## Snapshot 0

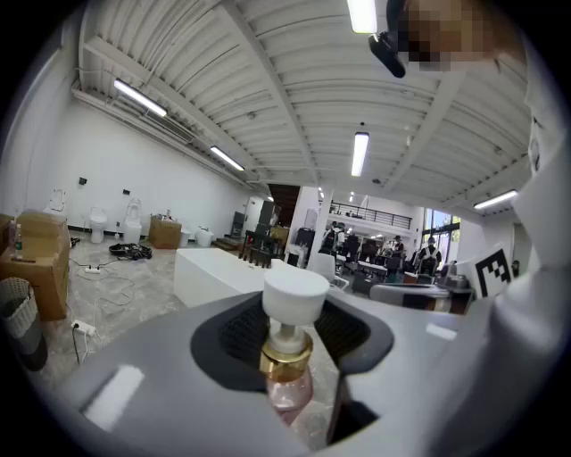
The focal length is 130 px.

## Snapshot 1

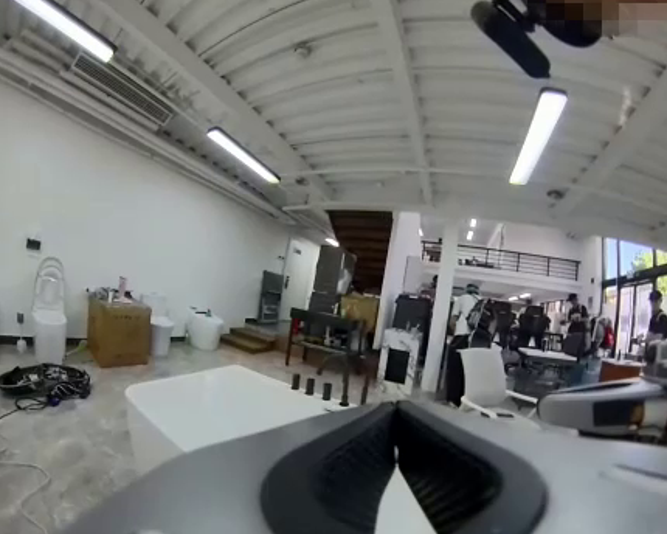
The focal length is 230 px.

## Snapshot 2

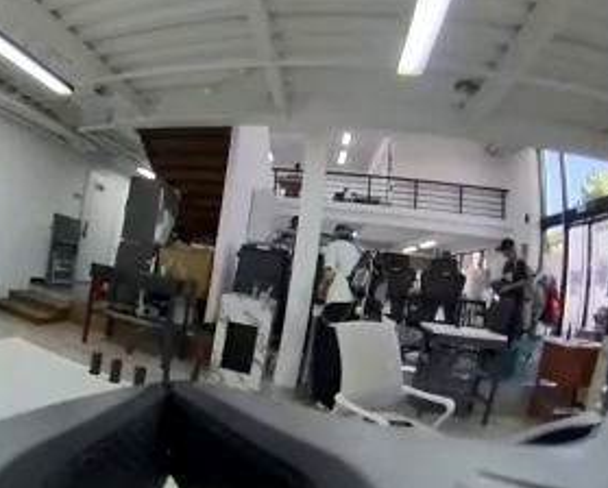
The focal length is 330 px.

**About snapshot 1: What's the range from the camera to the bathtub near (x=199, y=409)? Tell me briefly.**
The bathtub near (x=199, y=409) is at a depth of 84 cm.

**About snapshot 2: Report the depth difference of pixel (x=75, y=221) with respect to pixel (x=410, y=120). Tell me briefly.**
Subtracting the depth of pixel (x=410, y=120) from that of pixel (x=75, y=221) gives 62 cm.

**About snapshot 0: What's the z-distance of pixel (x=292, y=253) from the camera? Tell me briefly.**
Pixel (x=292, y=253) lies at roughly 334 cm from the camera.

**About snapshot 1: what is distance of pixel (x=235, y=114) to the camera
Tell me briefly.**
Relative to the camera, pixel (x=235, y=114) sits at a depth of 216 cm.

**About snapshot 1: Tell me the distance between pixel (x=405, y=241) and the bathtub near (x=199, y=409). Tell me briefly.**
Measured in 3D, the distance from pixel (x=405, y=241) to the bathtub near (x=199, y=409) is 394 cm.

